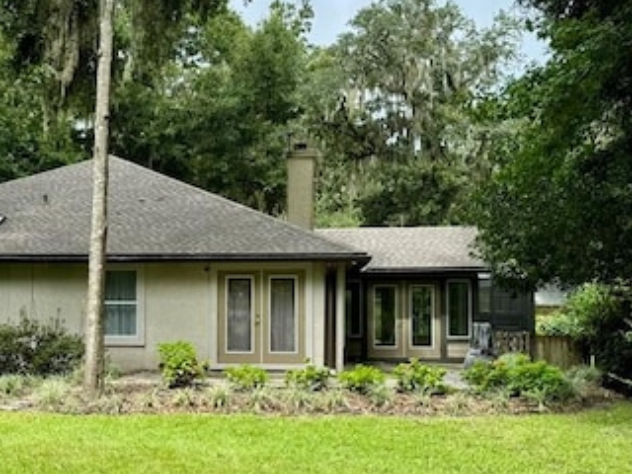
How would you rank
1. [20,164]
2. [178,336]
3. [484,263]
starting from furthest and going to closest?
[20,164] → [484,263] → [178,336]

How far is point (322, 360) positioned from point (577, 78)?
5.67m

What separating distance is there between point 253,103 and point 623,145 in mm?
16009

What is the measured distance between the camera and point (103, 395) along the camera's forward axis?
29.8 feet

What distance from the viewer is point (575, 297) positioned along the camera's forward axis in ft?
59.9

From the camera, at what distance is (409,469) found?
633 centimetres

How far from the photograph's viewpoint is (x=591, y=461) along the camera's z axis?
280 inches

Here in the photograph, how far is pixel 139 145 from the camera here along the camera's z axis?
25950mm

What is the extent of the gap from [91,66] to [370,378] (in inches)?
261

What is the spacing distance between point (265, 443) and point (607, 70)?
22.9 feet

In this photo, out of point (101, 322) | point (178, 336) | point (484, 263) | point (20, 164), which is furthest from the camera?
point (20, 164)

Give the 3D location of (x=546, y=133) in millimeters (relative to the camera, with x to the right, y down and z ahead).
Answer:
(3170, -1429, 11062)

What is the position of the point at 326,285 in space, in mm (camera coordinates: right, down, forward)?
(154, 877, 12975)

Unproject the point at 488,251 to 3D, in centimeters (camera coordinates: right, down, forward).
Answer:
(315, 32, 1429)

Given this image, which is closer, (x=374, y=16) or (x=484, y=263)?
(x=484, y=263)

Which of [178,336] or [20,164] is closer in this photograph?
[178,336]

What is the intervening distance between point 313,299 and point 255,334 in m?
1.17

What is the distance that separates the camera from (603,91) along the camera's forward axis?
11825 millimetres

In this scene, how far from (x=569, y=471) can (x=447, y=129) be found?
2311cm

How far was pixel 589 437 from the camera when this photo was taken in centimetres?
828

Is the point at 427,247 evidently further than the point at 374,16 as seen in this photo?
No

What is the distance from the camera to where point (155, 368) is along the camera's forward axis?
1229 centimetres

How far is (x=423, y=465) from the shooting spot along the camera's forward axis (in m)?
6.51
